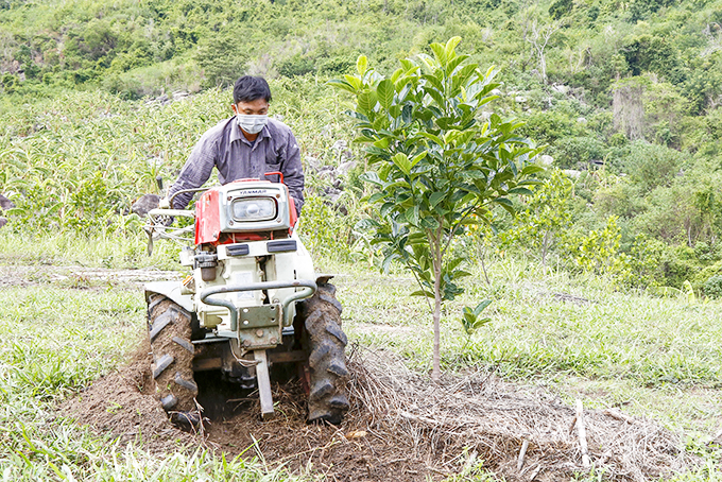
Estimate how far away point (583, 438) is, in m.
2.99
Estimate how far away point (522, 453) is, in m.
2.91
